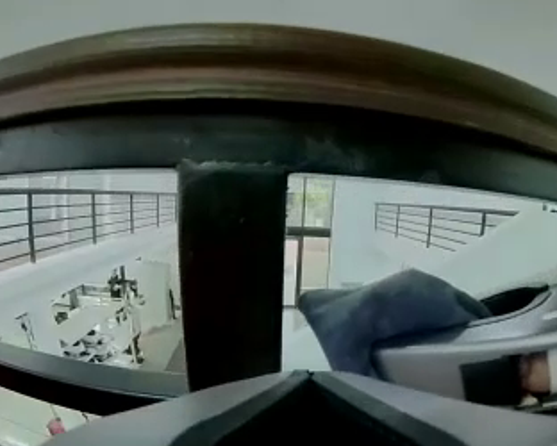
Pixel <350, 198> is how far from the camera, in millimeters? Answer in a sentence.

In camera coordinates, pixel <350, 198> has a depth of 7850 millimeters.

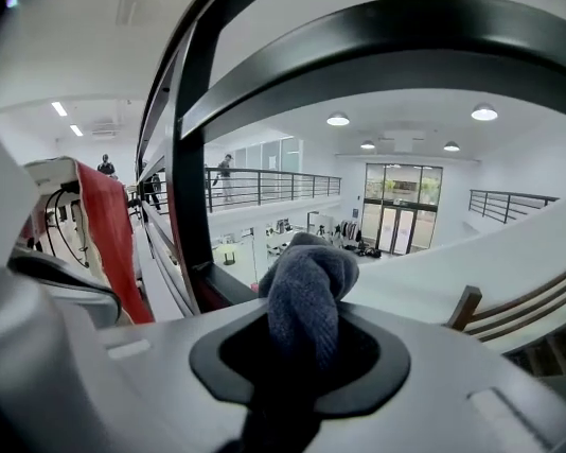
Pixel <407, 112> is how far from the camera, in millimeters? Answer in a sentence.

In camera coordinates, pixel <407, 112> has a depth of 3300 millimeters.

